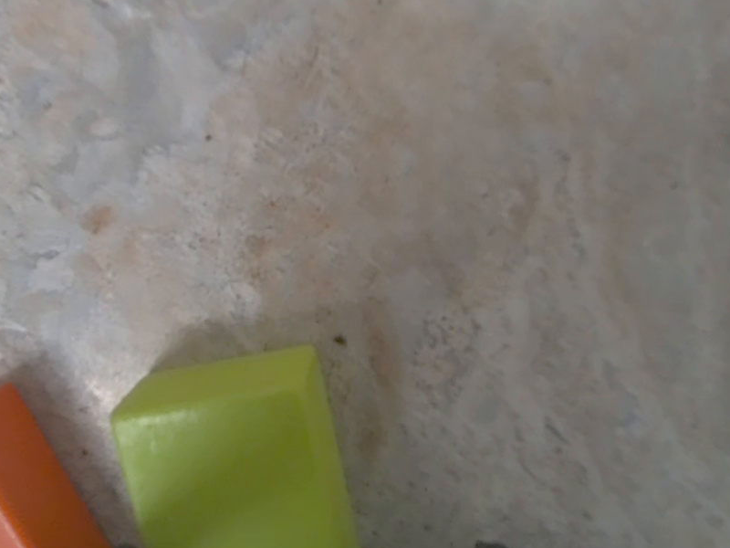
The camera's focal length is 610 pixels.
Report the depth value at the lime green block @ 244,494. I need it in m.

0.088

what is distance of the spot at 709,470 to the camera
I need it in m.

0.103

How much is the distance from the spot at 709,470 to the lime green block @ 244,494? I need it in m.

0.072

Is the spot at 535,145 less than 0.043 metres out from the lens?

no

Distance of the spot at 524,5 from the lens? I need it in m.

0.087

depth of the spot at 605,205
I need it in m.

0.094

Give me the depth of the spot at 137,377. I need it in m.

0.104

